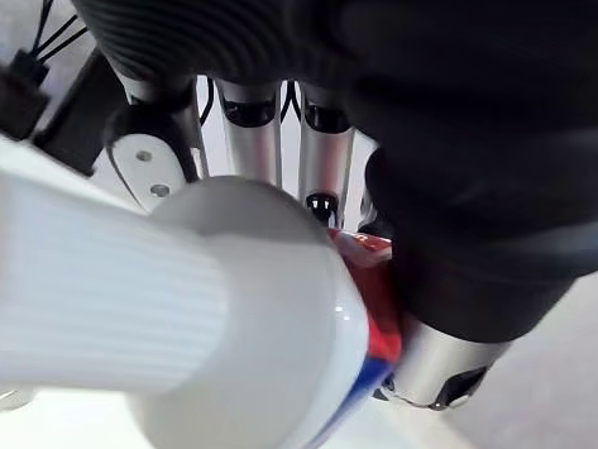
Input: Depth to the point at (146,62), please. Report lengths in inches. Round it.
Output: 4 in.
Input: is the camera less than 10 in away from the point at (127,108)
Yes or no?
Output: Yes.
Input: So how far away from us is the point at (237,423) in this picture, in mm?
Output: 68 mm.
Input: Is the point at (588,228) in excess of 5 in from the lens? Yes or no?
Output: No.
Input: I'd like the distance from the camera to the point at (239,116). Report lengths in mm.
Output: 145 mm.
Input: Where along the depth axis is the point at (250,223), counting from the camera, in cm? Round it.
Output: 7 cm.
